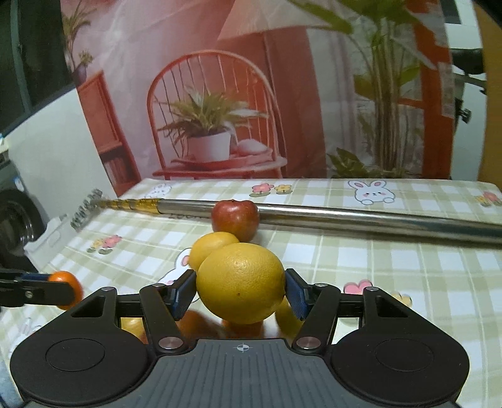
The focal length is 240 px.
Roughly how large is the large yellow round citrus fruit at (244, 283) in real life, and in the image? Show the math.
Physical span ≈ 5.1 cm
Opposite edges: (196, 283), (285, 283)
Span in the image = 285 − 196 = 89 px
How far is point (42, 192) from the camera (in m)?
1.110
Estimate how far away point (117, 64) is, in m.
0.569
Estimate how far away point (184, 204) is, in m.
0.397
